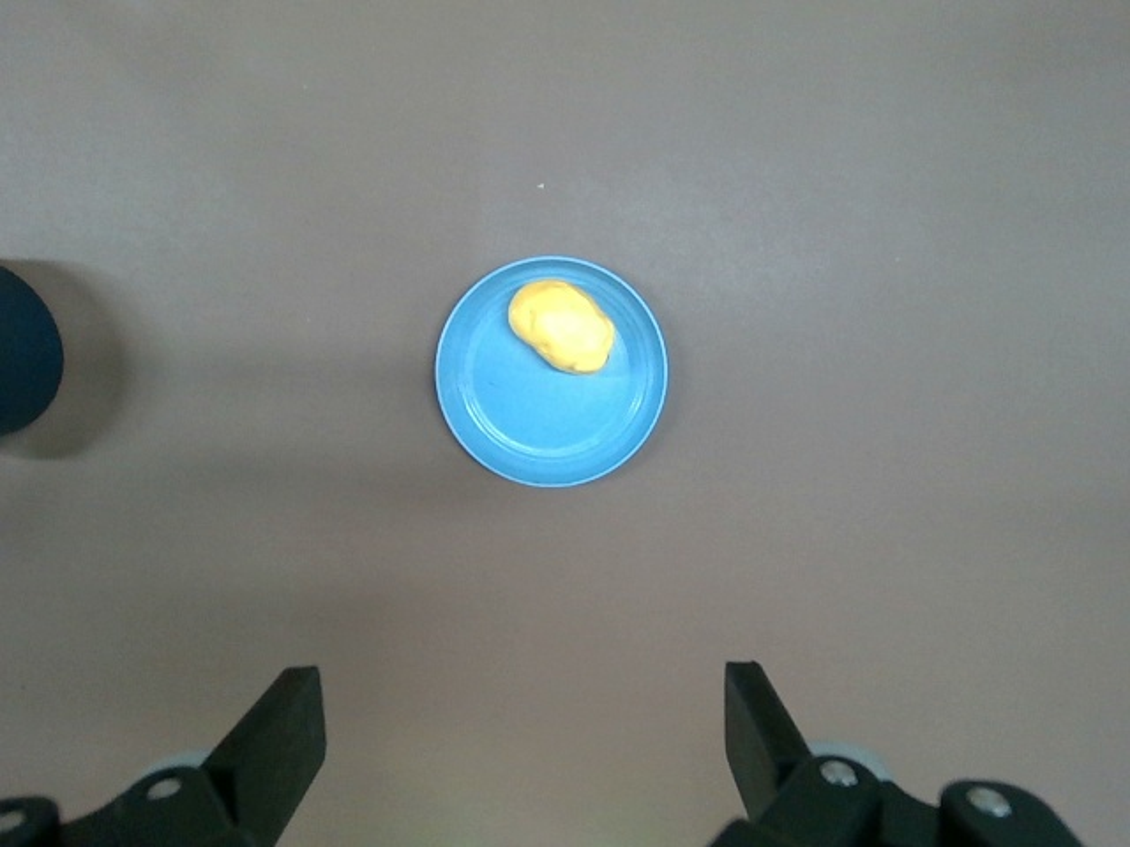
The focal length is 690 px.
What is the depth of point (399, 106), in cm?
55.9
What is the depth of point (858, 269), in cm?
58.6
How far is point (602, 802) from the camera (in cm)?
68.6
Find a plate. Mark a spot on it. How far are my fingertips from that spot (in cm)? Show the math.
Where the fingertips would meet: pixel (524, 674), depth ~ 16.4 cm
Plate: pixel (548, 427), depth ~ 60.5 cm
Forward = object depth - fingertip depth = 60.5 - 16.4 = 44.1 cm
Right of the fingertips ~ -0.8 cm
Down from the fingertips ~ -5.8 cm
Straight-line distance = sqrt(forward**2 + right**2 + down**2) = sqrt(44.1**2 + (-0.8)**2 + (-5.8)**2) = 44.5 cm
